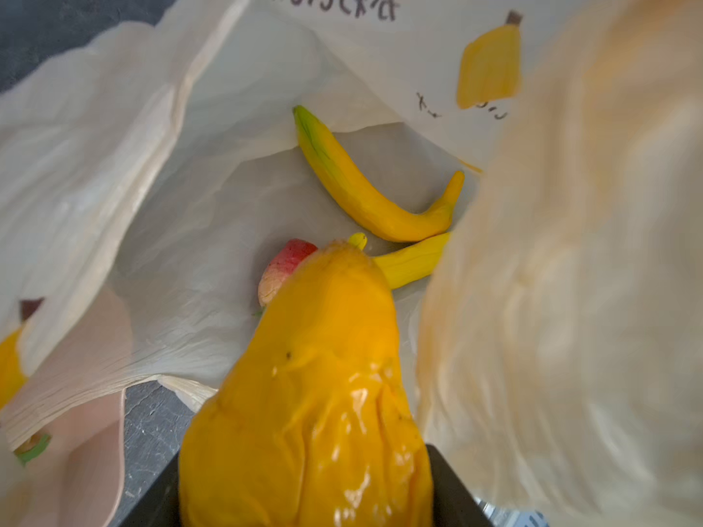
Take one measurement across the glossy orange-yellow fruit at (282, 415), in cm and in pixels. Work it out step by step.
Actual size ~ 4.9 cm
Edge pixels: (192, 422), (409, 406)
Size in pixels = sqrt((409 - 192)**2 + (422 - 406)**2) = 218 px
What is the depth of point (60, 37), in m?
0.248
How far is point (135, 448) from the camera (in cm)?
23.9
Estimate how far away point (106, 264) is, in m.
0.073
